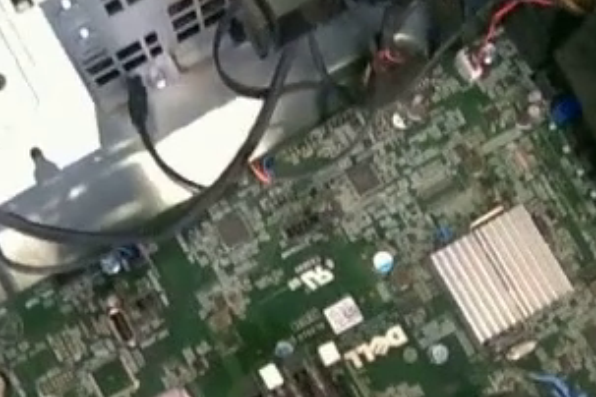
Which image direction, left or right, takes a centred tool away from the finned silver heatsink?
Left.

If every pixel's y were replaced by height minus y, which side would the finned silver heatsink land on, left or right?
Right.

